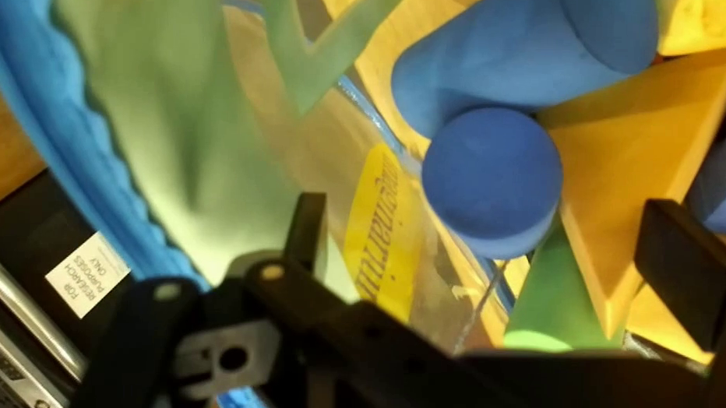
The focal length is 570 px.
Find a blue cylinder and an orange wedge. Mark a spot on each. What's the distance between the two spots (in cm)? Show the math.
Blue cylinder: at (491, 175), depth ≈ 17.2 cm
Orange wedge: at (636, 155), depth ≈ 18.5 cm
Difference in the image plane ≈ 5.0 cm
Depth difference = 18.5 − 17.2 = 1.3 cm
Straight-line distance = √(difference in the image plane² + depth difference²) = √(5.0² + 1.3²) = 5.2 cm
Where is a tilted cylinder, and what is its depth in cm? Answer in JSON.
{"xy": [518, 39], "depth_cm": 15.4}
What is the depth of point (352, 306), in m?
0.096
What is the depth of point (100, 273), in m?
2.251
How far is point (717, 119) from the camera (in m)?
0.187
